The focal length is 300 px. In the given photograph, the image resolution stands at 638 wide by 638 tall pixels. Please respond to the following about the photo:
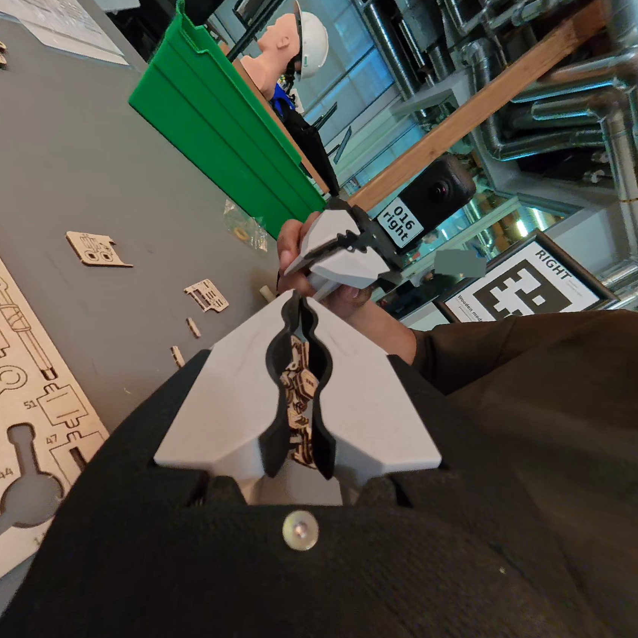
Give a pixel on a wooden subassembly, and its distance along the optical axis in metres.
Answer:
(298, 404), 0.204 metres

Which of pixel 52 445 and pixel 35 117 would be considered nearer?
pixel 52 445

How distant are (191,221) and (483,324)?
0.41m

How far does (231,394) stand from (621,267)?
12.141 ft

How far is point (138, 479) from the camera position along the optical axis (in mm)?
59

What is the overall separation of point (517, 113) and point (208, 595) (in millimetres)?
4188

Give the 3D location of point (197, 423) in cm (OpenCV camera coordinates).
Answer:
(-2.9, 2.5, 7.1)

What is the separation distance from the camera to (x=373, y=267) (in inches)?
8.65

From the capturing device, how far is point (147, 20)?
227.6 cm

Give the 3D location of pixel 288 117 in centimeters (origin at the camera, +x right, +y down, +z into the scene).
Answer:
(-15.5, -96.9, 147.0)

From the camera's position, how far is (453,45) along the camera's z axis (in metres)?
3.65

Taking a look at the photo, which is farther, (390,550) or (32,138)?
(32,138)

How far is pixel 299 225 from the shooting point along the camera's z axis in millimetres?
263

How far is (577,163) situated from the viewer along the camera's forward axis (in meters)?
3.08

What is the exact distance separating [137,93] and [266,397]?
40.2cm

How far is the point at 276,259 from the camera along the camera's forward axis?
44.9 cm

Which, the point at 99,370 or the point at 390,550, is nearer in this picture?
the point at 390,550

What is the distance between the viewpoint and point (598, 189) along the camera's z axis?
2796 millimetres
